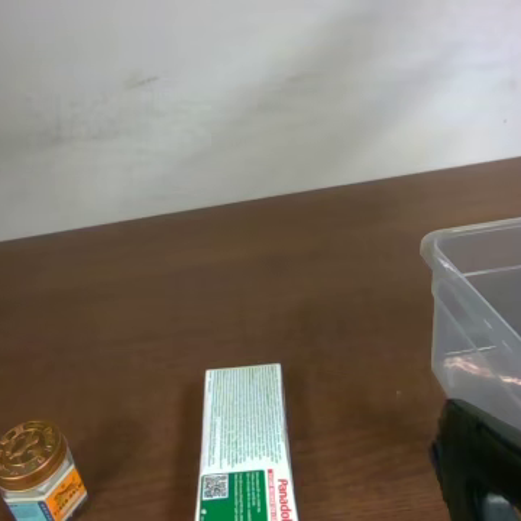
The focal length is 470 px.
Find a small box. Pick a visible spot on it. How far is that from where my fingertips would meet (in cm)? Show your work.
Where the fingertips would meet: at (207, 428), depth ≈ 9.5 cm
Small box: at (245, 471), depth ≈ 24.5 cm
Ahead = object depth - fingertip depth = 24.5 - 9.5 = 15.0 cm
Right of the fingertips ≈ 1.8 cm
Down from the fingertips ≈ 7.6 cm
Distance = √(ahead² + right² + down²) = √(15.0² + 1.8² + 7.6²) = 16.9 cm
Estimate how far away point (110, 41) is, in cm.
53.0
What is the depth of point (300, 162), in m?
0.613
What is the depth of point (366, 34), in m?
0.544
